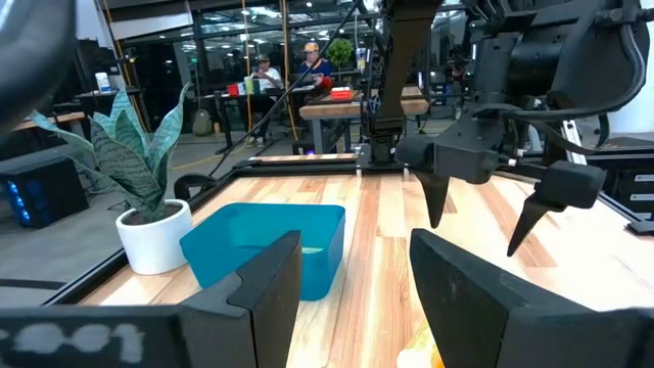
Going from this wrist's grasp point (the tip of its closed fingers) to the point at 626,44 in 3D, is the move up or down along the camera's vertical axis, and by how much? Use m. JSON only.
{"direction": "up", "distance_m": 0.110}

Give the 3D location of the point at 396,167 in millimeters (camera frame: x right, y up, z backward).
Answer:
(154, 46, -758)

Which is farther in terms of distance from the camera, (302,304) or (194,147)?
(194,147)

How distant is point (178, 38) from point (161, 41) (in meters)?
0.228

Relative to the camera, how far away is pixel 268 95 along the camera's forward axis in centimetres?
364.5

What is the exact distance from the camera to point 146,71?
4417 millimetres

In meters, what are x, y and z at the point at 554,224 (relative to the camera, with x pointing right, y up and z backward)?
(0.337, -0.055, -0.491)

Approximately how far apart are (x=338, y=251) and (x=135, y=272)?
286mm

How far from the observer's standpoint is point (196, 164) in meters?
3.376

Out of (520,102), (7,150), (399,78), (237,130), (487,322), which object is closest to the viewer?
(487,322)

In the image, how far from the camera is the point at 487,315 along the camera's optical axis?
6.4 centimetres

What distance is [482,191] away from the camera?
631 millimetres

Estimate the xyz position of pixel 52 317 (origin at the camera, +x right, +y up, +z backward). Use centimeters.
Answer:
(-3.1, -1.5, -3.7)

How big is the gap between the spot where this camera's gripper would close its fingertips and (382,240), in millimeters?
390

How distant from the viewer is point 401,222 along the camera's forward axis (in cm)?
53.7

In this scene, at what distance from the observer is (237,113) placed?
427.6cm

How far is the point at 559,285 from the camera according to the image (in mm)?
363

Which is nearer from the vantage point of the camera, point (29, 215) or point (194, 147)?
point (29, 215)

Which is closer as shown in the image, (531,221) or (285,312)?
(285,312)

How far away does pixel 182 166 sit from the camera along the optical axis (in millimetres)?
3341

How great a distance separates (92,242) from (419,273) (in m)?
3.110

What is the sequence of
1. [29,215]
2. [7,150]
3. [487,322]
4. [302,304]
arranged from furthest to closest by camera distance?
[7,150] → [29,215] → [302,304] → [487,322]

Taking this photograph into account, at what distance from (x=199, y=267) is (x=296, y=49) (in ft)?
14.009

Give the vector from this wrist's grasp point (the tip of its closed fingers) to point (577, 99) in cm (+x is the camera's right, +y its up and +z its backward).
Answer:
(15.5, 7.7, -10.8)

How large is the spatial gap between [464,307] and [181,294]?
40.3 centimetres

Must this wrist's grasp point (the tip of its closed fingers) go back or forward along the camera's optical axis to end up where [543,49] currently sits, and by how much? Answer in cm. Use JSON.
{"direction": "forward", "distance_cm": 12.9}

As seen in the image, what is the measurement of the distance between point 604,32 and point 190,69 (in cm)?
486.3
